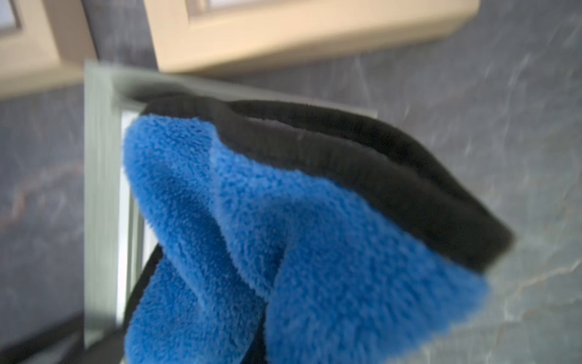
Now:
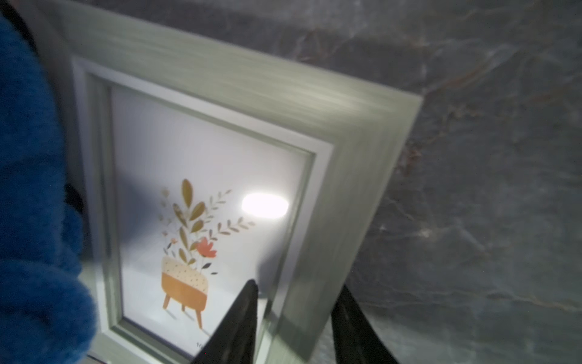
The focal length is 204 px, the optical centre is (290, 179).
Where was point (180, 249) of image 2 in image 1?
out of view
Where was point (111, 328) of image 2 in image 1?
out of view
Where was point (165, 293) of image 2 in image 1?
out of view
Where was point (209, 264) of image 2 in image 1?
out of view
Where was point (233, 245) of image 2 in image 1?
out of view
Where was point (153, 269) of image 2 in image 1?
out of view
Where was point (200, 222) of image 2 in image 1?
out of view
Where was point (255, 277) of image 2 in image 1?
out of view
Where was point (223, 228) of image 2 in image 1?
out of view
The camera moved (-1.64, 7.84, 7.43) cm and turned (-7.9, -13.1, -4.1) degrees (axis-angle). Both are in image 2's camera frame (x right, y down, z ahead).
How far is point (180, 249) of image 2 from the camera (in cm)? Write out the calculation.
Match in image 1: out of view, so can't triangulate
Estimated depth ≈ 10.2 cm
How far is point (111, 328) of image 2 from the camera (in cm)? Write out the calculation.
Match in image 1: out of view, so can't triangulate
Estimated depth ≈ 12.5 cm
